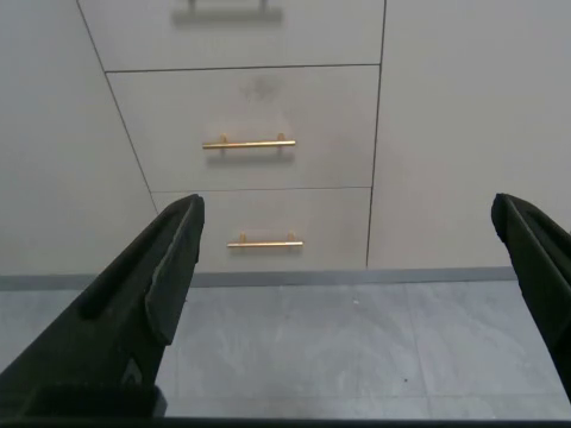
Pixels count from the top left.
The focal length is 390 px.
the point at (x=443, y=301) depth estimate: 86.2 centimetres
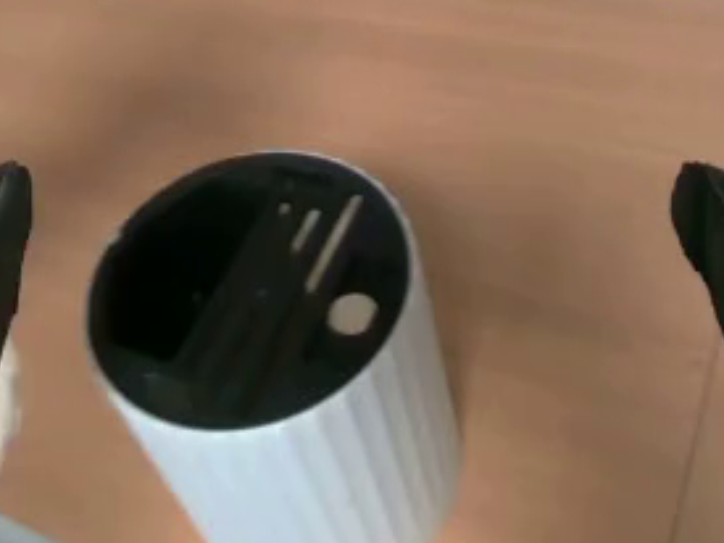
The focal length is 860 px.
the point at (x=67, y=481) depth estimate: 55.9 centimetres
